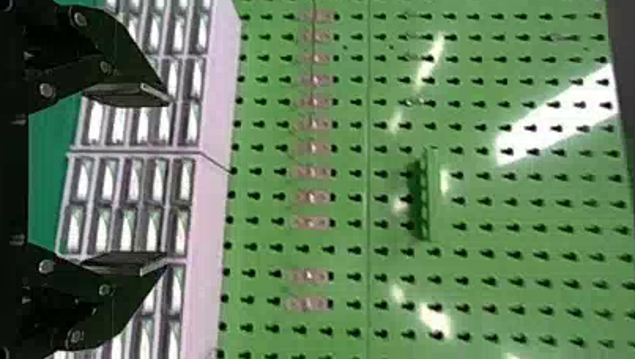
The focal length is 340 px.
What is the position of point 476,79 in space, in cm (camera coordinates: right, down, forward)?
(33.0, -20.8, 70.7)

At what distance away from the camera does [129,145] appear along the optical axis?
1.792 ft

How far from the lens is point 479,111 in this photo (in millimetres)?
691

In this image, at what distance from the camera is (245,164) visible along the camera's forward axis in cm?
69.2

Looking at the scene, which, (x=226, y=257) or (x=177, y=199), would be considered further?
(x=226, y=257)

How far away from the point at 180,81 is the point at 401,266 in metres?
0.51

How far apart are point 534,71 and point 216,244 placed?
726 mm

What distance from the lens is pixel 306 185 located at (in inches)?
26.74

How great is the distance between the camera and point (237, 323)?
25.09 inches

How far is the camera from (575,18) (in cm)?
72.2

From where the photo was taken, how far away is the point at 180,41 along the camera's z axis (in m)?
0.57

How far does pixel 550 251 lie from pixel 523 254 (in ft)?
0.17

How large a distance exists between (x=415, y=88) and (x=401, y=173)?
7.16 inches

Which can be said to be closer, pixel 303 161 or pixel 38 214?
pixel 38 214

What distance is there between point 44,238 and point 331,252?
0.48 metres

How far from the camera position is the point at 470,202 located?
66.0 centimetres

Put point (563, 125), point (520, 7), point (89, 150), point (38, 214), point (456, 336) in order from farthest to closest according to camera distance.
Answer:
point (520, 7), point (563, 125), point (456, 336), point (89, 150), point (38, 214)

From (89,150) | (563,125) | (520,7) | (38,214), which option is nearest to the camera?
(38,214)

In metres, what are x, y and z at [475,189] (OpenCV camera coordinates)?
(0.306, 0.020, 0.664)

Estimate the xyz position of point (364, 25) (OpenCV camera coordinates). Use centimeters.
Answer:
(10.2, -33.3, 73.6)

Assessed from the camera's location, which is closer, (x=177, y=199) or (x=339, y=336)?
(x=177, y=199)

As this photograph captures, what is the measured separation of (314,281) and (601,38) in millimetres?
784

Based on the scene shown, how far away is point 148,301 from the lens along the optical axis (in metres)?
0.50
